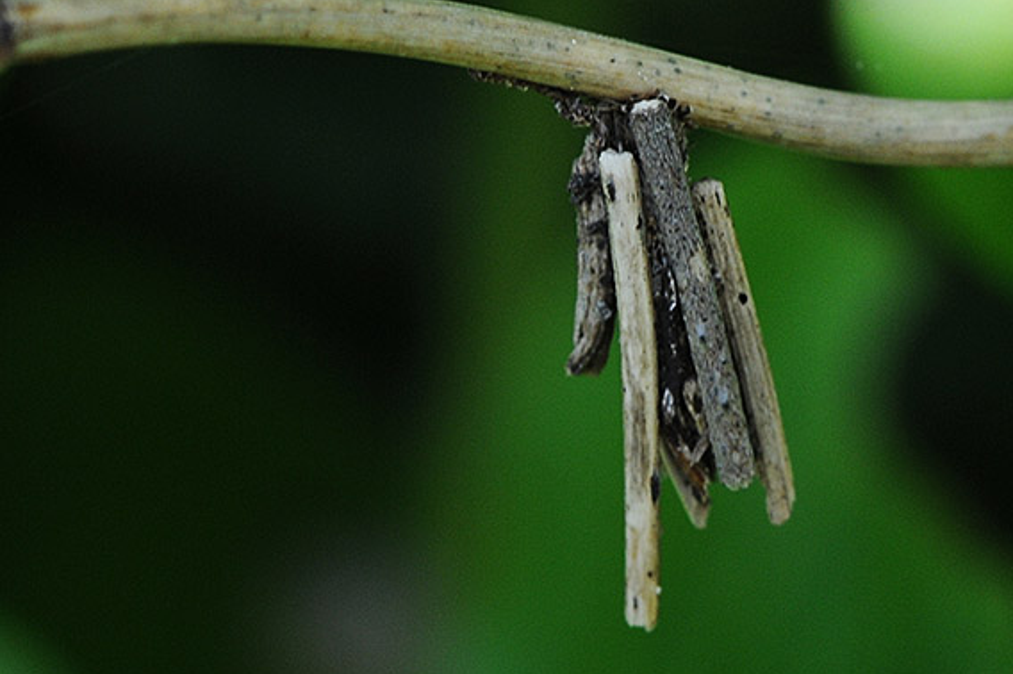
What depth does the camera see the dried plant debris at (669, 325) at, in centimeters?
9.7 centimeters

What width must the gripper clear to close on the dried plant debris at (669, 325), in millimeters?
8 millimeters

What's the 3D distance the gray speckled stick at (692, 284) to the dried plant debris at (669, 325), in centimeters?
0.3 centimeters

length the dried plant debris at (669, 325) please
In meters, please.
0.021 meters

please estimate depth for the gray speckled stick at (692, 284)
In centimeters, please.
9.5 centimeters

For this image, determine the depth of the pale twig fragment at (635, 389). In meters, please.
0.095 meters

